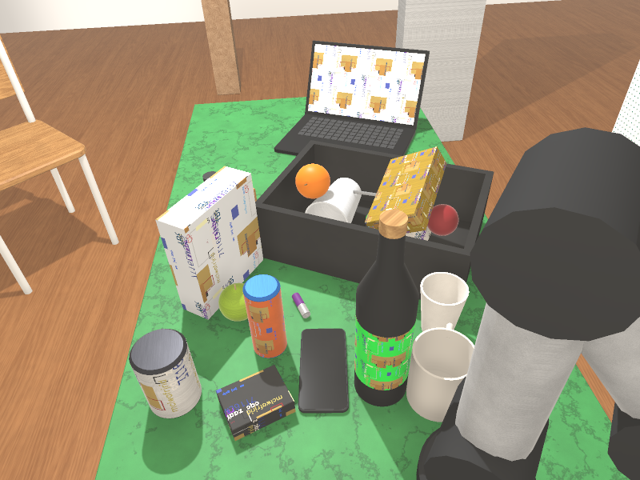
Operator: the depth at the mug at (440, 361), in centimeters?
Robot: 69.4 centimeters
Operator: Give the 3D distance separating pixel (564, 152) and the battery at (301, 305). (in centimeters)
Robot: 54.7 centimeters
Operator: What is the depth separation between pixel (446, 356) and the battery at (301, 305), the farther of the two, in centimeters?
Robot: 12.2 centimeters
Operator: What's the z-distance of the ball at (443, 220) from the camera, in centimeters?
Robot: 83.3 centimeters
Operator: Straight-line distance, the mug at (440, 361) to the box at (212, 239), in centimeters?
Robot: 38.9 centimeters
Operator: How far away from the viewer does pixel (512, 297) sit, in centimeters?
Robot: 32.1 centimeters
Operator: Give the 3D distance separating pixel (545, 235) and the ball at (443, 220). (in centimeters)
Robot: 55.7 centimeters
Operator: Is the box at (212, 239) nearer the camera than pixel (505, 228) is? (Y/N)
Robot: N
